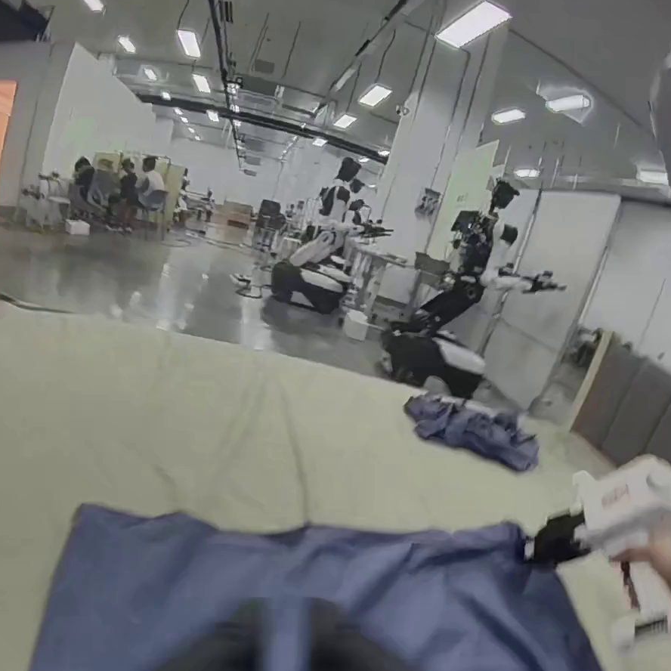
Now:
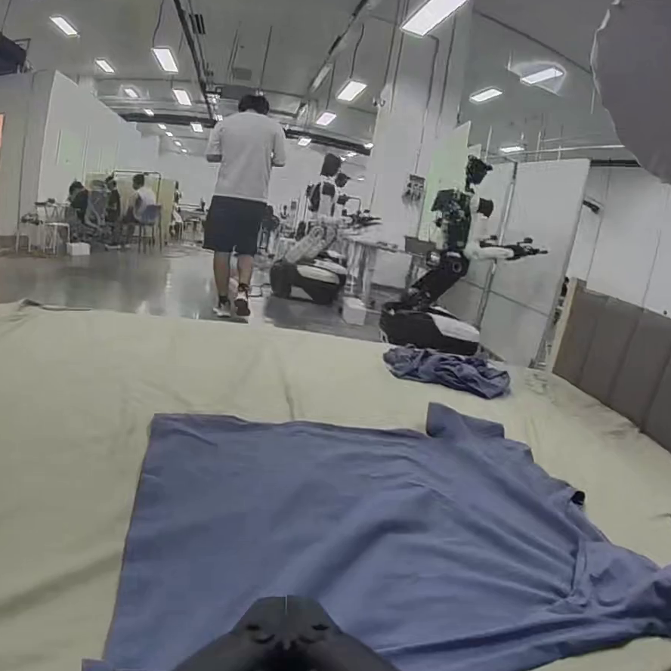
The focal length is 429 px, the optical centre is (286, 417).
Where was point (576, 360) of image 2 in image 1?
[601, 420]
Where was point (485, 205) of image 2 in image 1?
[509, 233]
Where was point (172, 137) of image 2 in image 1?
[186, 123]
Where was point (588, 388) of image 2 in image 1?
[609, 453]
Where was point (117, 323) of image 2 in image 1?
[96, 333]
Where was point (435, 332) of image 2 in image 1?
[439, 360]
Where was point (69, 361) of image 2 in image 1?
[28, 393]
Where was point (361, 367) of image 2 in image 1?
[380, 422]
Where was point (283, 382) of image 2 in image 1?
[293, 445]
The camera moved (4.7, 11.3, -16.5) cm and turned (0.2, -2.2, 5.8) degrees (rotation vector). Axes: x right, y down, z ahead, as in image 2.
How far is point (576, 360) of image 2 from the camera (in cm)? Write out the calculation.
Same point in image 1: (601, 420)
Lens distortion: too large to triangulate
Estimated depth: about 129.3 cm
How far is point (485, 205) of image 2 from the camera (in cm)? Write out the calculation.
Same point in image 1: (509, 233)
Lens distortion: too large to triangulate
Estimated depth: about 237.7 cm
